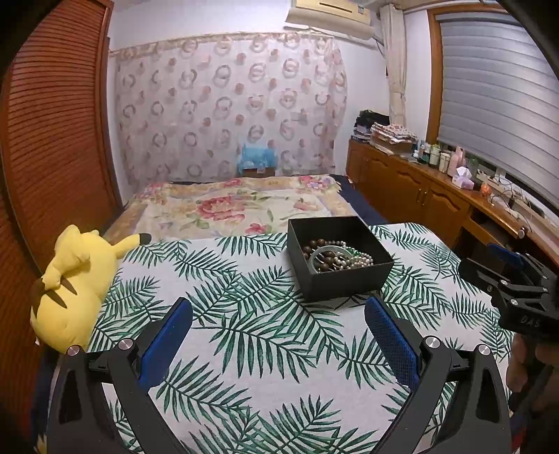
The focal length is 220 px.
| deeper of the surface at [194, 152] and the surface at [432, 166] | The surface at [194, 152] |
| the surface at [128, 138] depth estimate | 1.56 meters |
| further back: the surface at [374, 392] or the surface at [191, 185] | The surface at [191, 185] |
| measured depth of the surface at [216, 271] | 0.32 meters |
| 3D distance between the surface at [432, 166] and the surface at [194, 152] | 2.12 meters |
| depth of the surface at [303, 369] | 0.20 meters |
